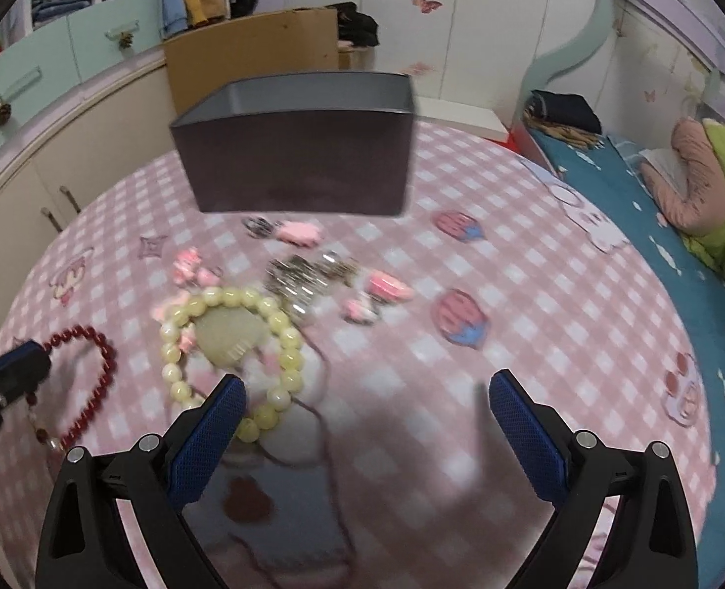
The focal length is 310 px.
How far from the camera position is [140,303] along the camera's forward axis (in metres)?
0.142

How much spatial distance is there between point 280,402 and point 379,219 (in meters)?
0.119

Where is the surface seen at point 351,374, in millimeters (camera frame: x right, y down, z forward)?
(-5, 33, 124)

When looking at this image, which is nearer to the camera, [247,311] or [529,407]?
[529,407]

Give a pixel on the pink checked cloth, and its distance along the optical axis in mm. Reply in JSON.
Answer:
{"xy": [543, 272], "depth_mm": 159}

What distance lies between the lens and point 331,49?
71.6 cm

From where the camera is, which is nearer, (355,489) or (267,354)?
(355,489)

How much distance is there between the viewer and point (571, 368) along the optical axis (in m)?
0.123

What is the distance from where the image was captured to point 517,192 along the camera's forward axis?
207 millimetres

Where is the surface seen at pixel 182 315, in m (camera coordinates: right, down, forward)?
(-0.086, 0.010, 0.129)

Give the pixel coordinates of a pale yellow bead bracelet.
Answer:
(231, 299)

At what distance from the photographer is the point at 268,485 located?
0.096 meters

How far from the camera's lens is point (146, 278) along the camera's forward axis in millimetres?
152

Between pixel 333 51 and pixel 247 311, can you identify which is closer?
pixel 247 311

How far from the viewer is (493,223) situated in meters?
0.183

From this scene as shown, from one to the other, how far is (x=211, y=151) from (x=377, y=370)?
5.86 inches

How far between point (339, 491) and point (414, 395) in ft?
0.161

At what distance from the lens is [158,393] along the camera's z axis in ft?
0.373

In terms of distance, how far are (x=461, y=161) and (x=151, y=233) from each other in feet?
0.809
